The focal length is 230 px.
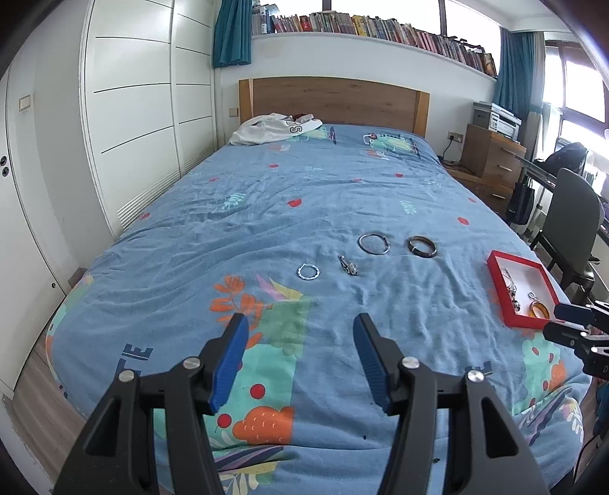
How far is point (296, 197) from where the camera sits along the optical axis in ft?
2.19

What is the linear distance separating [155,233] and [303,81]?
5.451ft

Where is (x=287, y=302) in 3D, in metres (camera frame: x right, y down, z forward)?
(-0.024, 0.075, 0.379)

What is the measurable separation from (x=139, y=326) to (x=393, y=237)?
1.847 feet

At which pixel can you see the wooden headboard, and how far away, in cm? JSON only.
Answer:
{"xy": [335, 101], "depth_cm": 154.5}

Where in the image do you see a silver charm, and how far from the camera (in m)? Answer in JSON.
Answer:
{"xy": [348, 265], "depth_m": 0.448}

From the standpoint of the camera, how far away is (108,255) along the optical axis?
0.49 m

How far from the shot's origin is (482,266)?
0.45m

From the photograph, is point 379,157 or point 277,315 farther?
point 379,157

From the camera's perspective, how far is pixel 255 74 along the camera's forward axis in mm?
1485

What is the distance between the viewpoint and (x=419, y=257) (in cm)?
46.2

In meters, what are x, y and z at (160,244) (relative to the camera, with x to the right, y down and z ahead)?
(-0.358, -0.030, 0.515)

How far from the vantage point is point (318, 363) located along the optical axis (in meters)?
0.30

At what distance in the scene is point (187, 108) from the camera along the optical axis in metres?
1.27

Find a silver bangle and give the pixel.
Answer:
(373, 244)

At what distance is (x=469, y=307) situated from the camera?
13.78 inches

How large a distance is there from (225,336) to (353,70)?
2052mm

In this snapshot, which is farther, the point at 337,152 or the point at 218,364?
the point at 337,152

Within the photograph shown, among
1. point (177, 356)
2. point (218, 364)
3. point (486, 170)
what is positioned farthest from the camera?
point (486, 170)

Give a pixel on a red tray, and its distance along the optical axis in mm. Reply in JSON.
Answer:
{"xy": [498, 284], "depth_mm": 379}

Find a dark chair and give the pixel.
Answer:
(571, 229)

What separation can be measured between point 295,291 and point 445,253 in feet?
1.19

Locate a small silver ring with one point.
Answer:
(308, 271)
